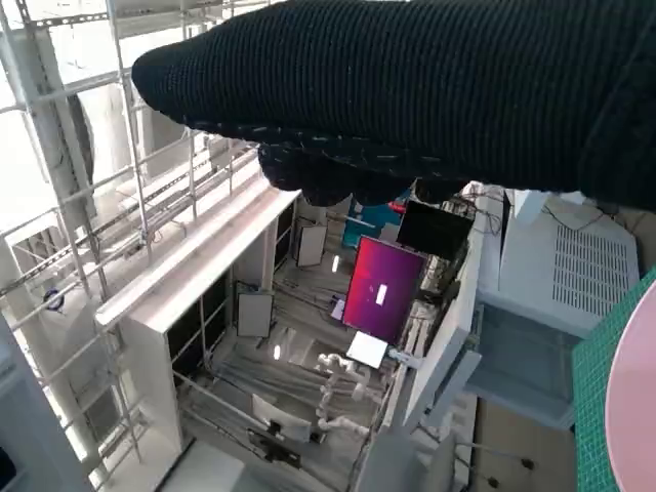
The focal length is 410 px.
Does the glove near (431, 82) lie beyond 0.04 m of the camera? yes
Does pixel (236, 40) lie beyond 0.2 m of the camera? no
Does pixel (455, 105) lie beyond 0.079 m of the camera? no
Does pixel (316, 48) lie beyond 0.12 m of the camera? no
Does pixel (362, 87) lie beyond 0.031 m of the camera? yes
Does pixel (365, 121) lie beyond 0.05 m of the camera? yes
